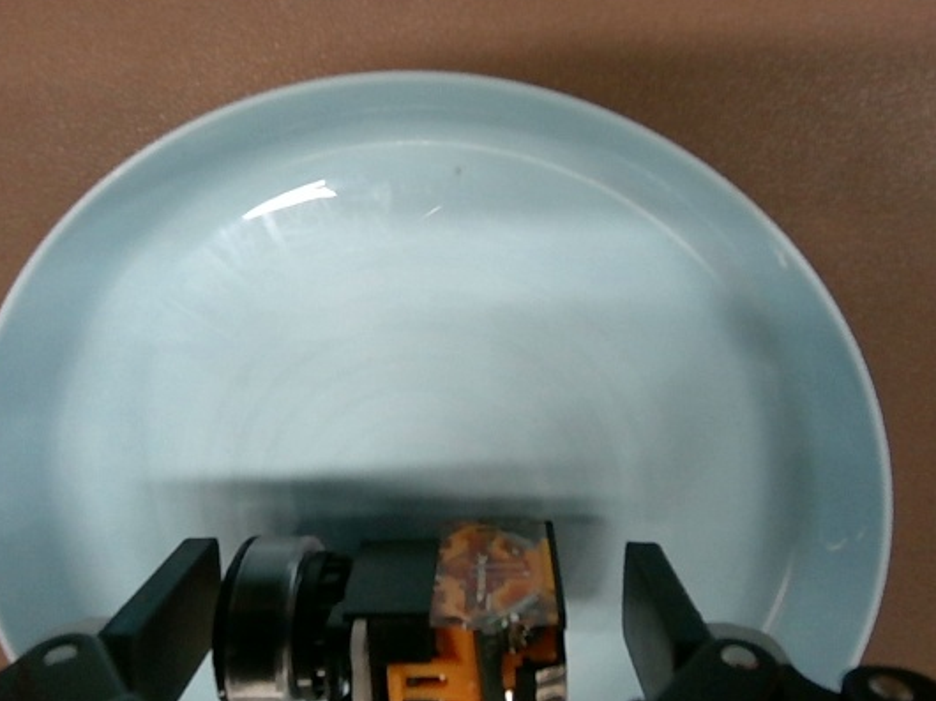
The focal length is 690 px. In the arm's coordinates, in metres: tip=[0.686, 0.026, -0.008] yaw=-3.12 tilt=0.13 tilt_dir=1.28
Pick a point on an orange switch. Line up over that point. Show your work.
Orange switch: at (460, 677)
Where the gripper would land: (421, 579)
Error right in the picture ~ 0.011 m
Error up in the picture ~ 0.012 m (measured in the arm's xy plane; from this camera angle, the point appears below the landing spot)
Picture right, in the arm's axes = (cos(yaw), sin(yaw)) = (cos(-3.12), sin(-3.12)) = (-1.000, -0.022)
Picture up, in the arm's axes = (-sin(yaw), cos(yaw)) = (0.022, -1.000)
Move = error right * picture right + error up * picture up = 0.011 * (-1.000, -0.022) + 0.012 * (0.022, -1.000) = (-0.011, -0.012) m
Target = tip + move = (0.686, 0.026) + (-0.011, -0.012) = (0.675, 0.014) m
Distance to move = sqrt((-0.011)**2 + (-0.012)**2) = 0.016 m
Lined up before moving (within 0.02 m)? 0.016 < 0.02, so yes
